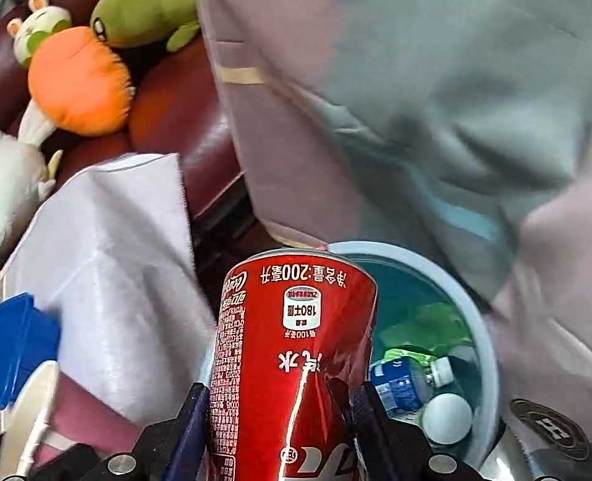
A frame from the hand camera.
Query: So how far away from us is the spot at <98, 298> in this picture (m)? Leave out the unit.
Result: 0.32
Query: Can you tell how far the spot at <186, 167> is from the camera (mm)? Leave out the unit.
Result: 548
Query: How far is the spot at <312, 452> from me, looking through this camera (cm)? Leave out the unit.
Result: 9
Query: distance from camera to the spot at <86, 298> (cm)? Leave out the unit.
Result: 33
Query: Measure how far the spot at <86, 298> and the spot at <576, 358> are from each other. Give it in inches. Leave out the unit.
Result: 15
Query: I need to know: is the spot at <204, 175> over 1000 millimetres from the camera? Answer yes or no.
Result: no
